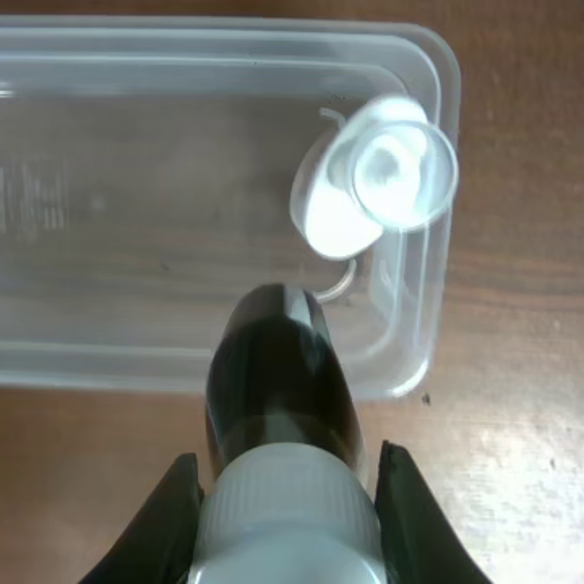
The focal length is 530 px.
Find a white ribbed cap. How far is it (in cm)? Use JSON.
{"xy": [289, 519], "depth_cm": 6.7}
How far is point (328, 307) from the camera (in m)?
0.296
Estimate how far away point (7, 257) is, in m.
0.301
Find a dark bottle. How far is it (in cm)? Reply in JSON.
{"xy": [279, 399], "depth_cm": 9.2}
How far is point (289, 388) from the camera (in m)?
0.094
